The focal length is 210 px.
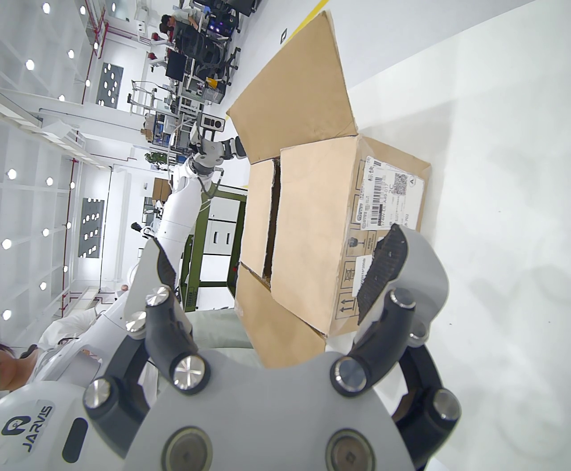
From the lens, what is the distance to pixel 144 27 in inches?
187.14

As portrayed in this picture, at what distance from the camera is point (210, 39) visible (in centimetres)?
359.0

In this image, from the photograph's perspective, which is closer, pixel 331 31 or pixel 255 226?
pixel 331 31

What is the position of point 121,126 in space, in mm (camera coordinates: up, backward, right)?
(2494, -5095, -3832)

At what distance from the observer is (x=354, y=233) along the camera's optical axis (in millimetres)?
237

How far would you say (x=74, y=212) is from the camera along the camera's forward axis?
5643 millimetres

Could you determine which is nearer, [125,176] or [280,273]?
[280,273]

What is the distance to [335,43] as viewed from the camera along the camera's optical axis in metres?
0.190

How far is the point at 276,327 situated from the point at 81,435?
31.7 cm

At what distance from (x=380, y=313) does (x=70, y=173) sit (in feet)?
26.872

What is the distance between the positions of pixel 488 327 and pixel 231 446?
32.8 centimetres

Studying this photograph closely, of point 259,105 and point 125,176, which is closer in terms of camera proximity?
point 259,105

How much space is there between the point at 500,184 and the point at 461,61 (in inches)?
7.25

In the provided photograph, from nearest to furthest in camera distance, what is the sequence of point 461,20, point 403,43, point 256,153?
point 256,153 → point 461,20 → point 403,43

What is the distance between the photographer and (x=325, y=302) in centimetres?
25.0

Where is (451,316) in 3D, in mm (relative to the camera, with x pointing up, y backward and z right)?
(-120, -263, 234)

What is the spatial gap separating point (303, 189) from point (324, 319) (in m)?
0.174

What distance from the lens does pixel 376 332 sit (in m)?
0.067

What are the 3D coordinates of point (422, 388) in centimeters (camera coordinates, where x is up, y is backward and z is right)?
(-5.4, -6.4, 4.9)

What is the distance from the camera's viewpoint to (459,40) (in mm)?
263

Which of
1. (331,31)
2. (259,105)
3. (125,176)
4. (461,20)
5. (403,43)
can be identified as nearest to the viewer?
(331,31)

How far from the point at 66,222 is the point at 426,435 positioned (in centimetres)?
804.4

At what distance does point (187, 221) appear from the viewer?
22.61 inches
